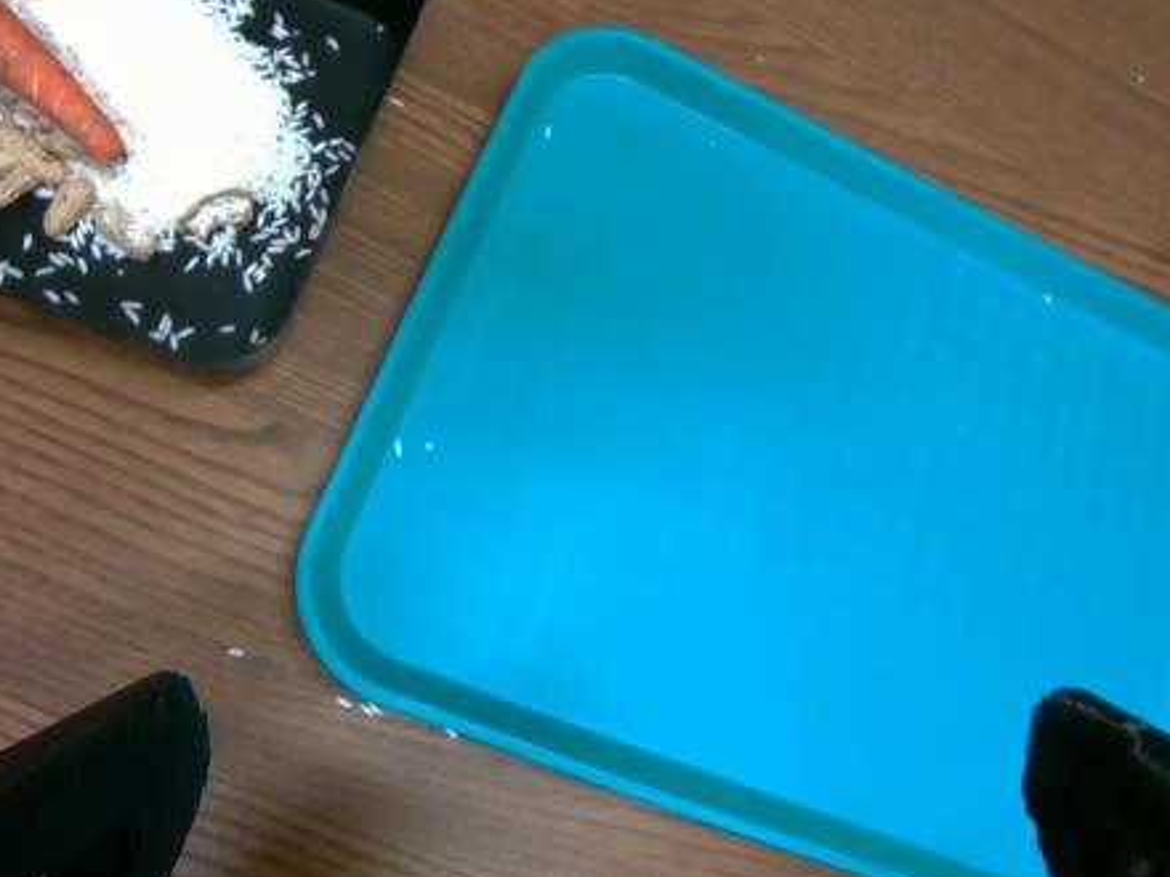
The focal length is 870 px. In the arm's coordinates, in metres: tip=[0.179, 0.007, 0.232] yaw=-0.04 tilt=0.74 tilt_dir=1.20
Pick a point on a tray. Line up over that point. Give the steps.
Tray: at (796, 477)
Going straight down, the gripper lands at: (426, 653)
Gap right in the picture: about 0.152 m
Gap up in the picture: about 0.075 m
Picture right, in the arm's axes = (cos(yaw), sin(yaw)) = (cos(-0.04), sin(-0.04)) = (0.999, -0.040)
Picture up, in the arm's axes = (-sin(yaw), cos(yaw)) = (0.040, 0.999)
Move = gap right * picture right + gap up * picture up = 0.152 * (0.999, -0.040) + 0.075 * (0.040, 0.999) = (0.155, 0.069) m
New position = tip + move = (0.179, 0.007) + (0.155, 0.069) = (0.334, 0.076) m
Distance to move = sqrt(0.155^2 + 0.069^2) = 0.170 m
Lined up before moving (within 0.02 m)? 0.170 >= 0.02, so no
